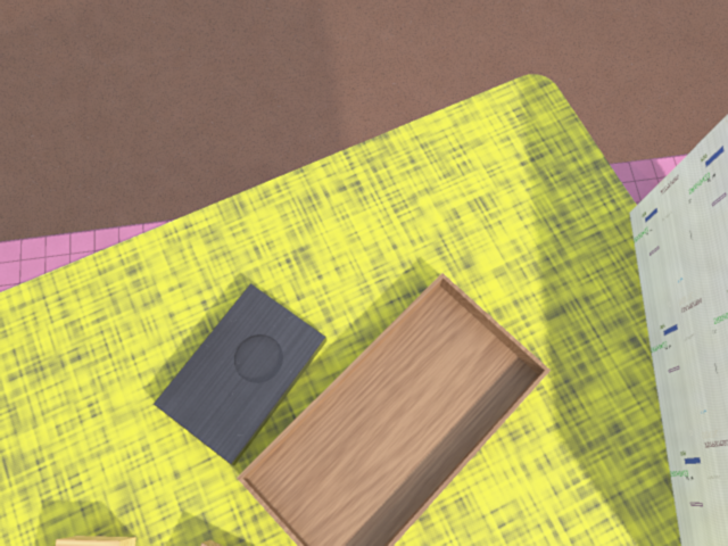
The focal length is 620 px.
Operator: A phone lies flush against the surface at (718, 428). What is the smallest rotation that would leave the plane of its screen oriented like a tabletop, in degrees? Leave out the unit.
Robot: 90
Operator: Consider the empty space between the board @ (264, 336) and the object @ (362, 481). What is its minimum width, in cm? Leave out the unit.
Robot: 0.7
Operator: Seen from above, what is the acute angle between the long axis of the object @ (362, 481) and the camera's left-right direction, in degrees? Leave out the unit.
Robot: 45
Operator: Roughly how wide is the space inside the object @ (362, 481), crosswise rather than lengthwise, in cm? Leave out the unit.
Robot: 6.5
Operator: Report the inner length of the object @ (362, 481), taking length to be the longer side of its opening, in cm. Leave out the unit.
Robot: 13.2
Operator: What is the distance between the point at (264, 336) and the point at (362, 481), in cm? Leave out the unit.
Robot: 8.3
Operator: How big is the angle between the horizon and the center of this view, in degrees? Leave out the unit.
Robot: 71
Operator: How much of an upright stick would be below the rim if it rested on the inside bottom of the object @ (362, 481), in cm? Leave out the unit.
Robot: 1.3
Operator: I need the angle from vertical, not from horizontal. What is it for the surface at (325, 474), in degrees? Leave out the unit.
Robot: 90
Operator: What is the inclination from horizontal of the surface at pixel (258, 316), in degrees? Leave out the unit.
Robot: 0
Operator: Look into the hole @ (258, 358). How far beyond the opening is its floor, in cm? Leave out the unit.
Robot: 0.4
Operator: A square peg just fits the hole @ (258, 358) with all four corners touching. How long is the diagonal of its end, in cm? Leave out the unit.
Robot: 2.3
